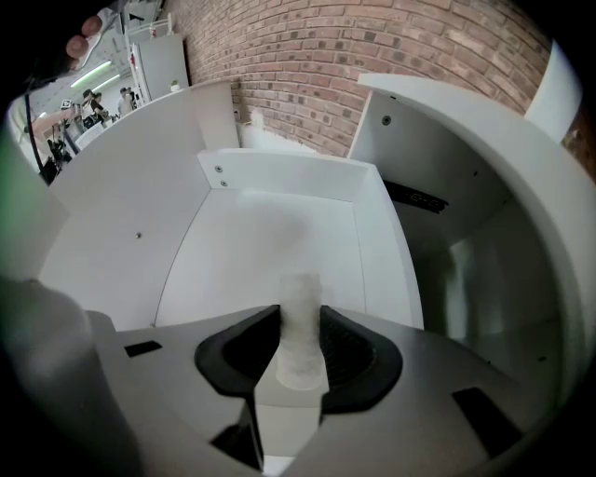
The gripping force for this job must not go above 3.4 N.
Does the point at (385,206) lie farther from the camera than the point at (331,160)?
Nope
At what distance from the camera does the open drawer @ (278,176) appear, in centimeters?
22.9
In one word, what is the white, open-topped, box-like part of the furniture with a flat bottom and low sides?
Drawer
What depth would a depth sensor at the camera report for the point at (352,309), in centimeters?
16.4
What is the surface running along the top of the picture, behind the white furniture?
A brick wall
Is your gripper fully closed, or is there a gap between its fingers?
It is partly open, with a gap between the black fingertips.
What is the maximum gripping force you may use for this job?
3.4 N
